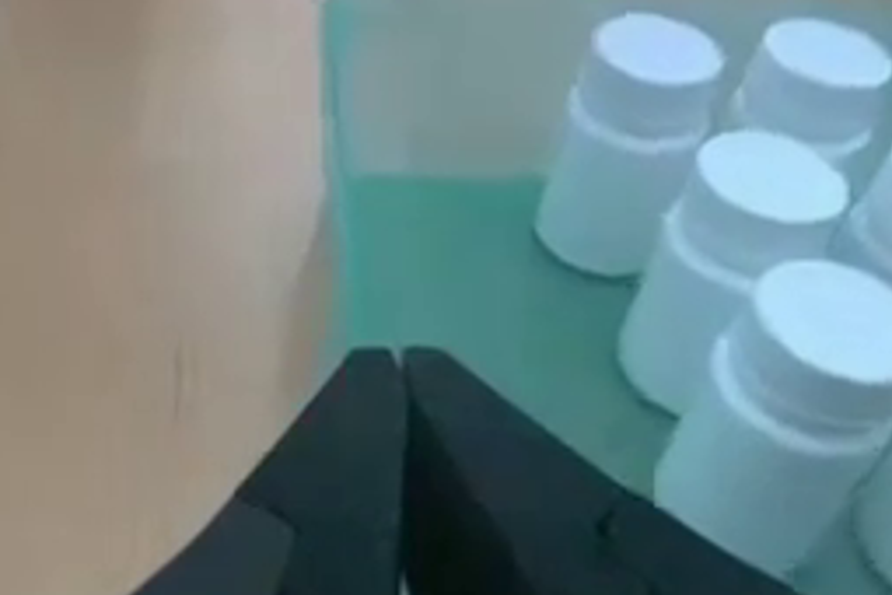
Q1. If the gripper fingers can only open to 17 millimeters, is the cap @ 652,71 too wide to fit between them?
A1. yes

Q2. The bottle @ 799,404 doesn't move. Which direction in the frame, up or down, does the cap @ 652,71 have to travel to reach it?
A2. down

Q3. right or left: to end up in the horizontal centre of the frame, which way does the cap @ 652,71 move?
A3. left

